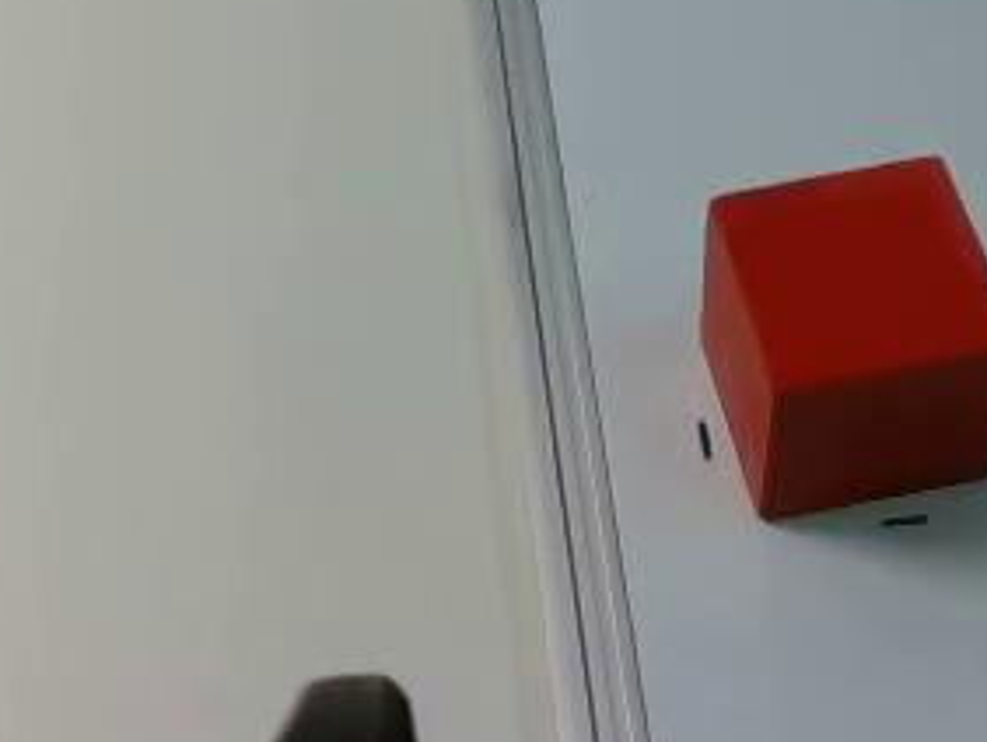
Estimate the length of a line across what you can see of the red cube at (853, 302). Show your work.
Real span ≈ 6.6 cm
Edge pixels: (828, 176), (893, 495)
Span in the image = √((893 - 828)² + (495 - 176)²) = 326 px
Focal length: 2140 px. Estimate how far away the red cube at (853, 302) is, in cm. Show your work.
Depth = focal length · real span / span in the image = 2140 · 6.6 / 326 = 43.3 cm
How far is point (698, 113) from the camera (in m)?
0.514
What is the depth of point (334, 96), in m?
0.524
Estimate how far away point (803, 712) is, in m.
0.410
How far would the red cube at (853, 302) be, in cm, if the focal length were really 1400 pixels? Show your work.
Depth = focal length · real span / span in the image = 1400 · 6.6 / 326 = 28.3 cm
